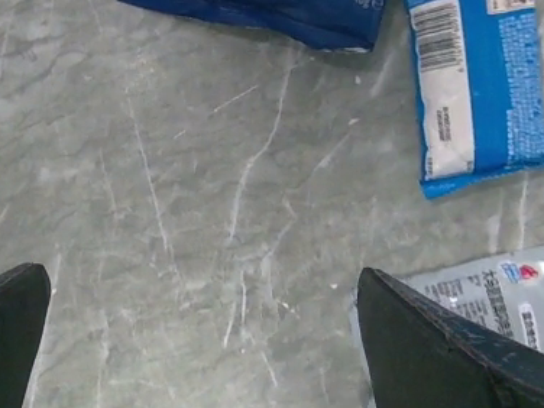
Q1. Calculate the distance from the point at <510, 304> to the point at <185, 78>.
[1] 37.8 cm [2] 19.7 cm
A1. 2

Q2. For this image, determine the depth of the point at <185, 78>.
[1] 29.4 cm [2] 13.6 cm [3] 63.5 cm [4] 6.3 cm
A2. 1

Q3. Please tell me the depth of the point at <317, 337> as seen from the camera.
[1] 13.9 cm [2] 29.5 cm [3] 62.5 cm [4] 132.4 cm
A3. 2

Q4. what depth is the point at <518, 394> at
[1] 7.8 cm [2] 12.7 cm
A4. 1

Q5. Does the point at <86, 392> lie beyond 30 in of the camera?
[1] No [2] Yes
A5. 1

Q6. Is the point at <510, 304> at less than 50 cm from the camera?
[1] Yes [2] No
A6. 1

